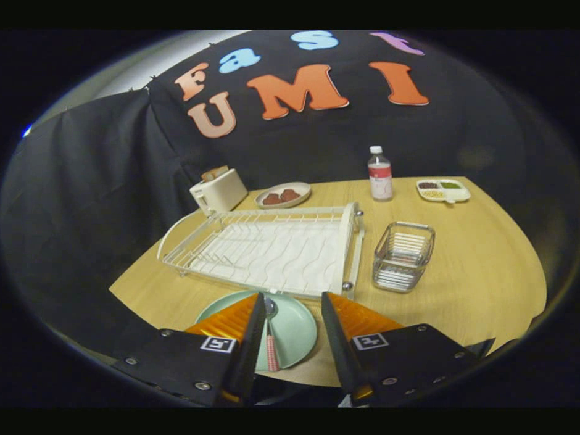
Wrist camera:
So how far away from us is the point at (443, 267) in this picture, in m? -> around 0.283m
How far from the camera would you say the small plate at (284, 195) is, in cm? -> around 69.9cm
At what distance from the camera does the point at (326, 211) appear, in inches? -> around 18.5in
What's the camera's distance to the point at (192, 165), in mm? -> around 1012mm
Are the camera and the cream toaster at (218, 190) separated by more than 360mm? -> yep
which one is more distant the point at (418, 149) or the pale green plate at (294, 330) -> the point at (418, 149)
